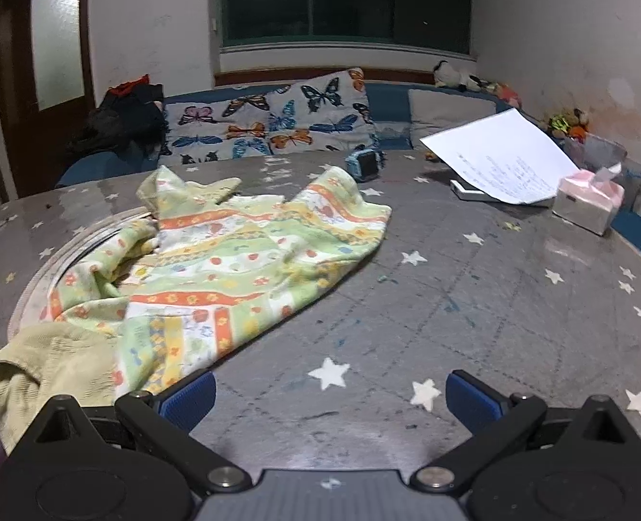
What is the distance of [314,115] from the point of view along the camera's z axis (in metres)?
1.852

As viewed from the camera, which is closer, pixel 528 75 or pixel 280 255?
pixel 280 255

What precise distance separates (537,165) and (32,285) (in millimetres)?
730

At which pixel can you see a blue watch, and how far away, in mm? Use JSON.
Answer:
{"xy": [365, 162], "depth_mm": 494}

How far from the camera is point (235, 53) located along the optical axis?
7.391ft

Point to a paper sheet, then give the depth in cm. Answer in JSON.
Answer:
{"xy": [503, 155], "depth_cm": 50.1}

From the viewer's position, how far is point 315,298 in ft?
0.884

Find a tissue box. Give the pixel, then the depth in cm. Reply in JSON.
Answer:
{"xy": [589, 202], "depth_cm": 37.5}

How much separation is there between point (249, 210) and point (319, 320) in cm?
21.6

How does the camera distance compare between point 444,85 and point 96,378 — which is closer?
point 96,378

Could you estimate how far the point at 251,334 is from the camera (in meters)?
0.233

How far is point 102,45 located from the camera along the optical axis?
1608 millimetres

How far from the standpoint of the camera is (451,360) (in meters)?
0.217

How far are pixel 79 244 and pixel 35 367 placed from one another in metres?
0.238

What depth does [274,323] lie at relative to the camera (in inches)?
9.68

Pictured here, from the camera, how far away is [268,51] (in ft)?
7.461

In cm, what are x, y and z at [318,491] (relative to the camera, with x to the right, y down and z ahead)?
(-0.1, 3.8, 5.0)

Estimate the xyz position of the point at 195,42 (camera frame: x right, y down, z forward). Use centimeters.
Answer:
(-75.6, -132.1, 175.9)

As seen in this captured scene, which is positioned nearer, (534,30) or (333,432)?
(333,432)

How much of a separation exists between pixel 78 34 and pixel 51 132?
74.1 cm
